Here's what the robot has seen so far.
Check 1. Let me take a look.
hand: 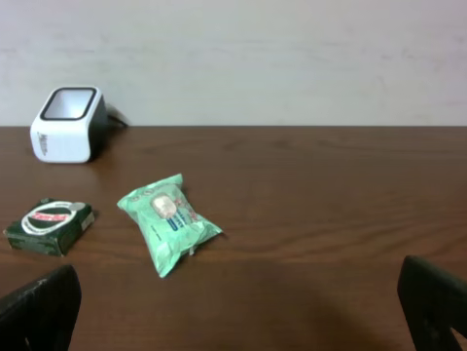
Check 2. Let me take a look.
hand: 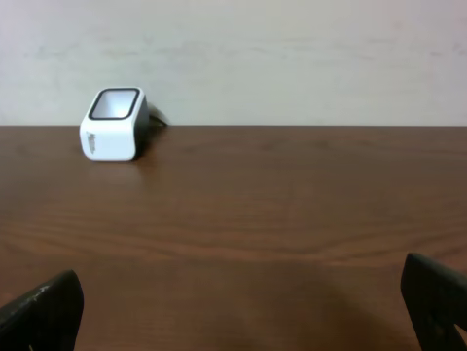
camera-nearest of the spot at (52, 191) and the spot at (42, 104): the spot at (52, 191)
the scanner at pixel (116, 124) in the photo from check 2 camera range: 48.1 cm
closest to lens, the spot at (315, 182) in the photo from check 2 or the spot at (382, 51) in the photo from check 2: the spot at (315, 182) in the photo from check 2
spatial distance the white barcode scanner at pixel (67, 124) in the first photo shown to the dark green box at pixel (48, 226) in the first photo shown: 19.5 cm
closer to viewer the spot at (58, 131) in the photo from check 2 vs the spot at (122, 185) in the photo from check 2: the spot at (122, 185) in the photo from check 2
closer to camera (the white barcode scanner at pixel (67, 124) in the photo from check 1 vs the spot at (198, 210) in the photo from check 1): the spot at (198, 210) in the photo from check 1
